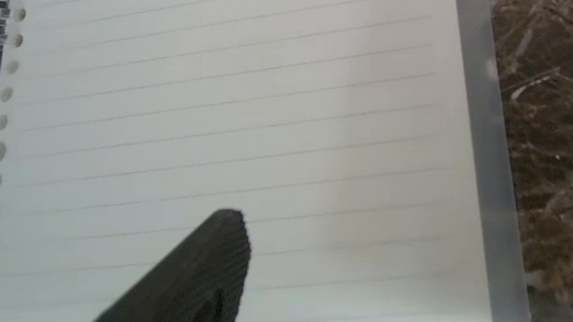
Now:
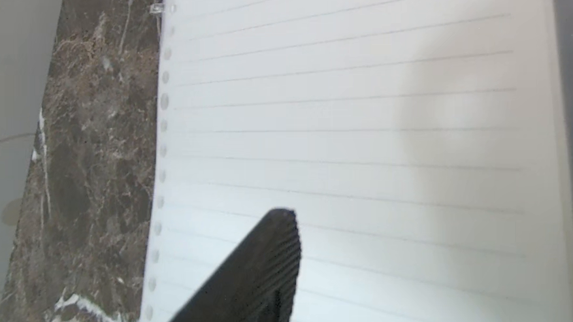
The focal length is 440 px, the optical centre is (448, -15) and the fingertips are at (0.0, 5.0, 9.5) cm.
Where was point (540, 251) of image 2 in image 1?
[458, 231]
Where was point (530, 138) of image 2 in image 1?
[449, 143]
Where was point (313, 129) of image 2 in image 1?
[219, 161]
